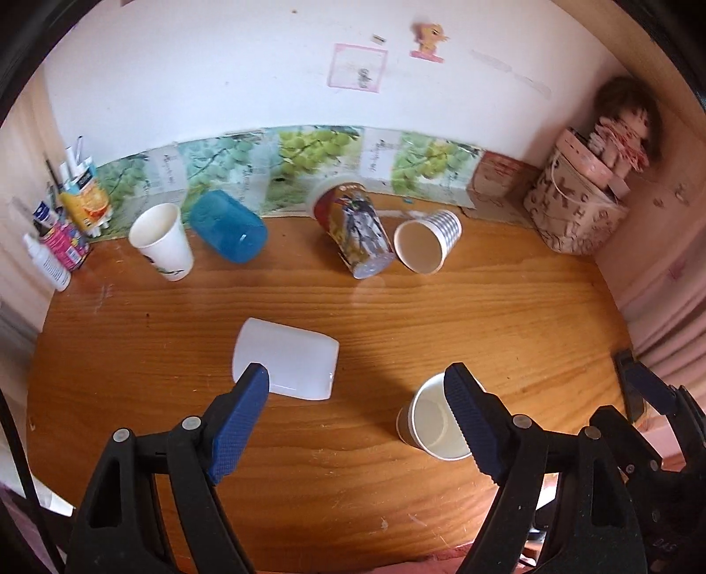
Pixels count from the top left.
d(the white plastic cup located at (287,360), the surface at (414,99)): 0.391 m.
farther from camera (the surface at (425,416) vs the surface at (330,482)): The surface at (425,416).
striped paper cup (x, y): (426,241)
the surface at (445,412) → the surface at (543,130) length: 0.514 m.
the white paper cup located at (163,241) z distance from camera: 0.241 m.
